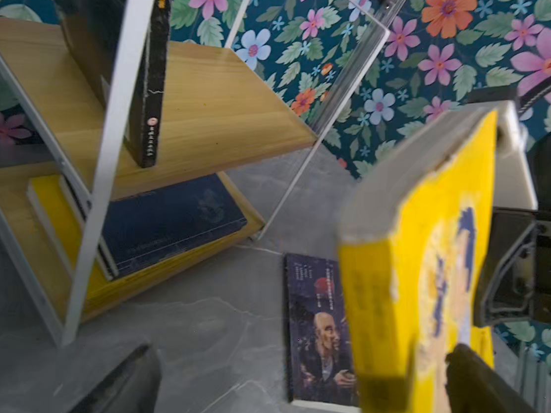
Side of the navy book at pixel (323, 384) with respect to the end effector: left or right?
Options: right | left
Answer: right
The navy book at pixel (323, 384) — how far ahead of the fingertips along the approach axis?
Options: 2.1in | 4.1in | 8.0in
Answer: 8.0in
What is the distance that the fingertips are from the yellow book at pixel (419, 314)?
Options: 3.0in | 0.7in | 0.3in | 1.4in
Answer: 1.4in
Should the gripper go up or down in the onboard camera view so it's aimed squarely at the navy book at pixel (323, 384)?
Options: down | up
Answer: down
